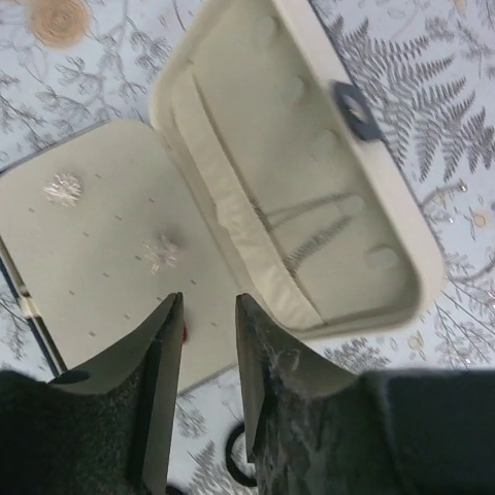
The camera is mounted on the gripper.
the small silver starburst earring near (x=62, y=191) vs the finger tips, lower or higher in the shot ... higher
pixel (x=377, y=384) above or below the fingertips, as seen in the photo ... below
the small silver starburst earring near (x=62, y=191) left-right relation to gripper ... left
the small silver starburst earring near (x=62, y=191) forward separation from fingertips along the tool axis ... 3.4 inches
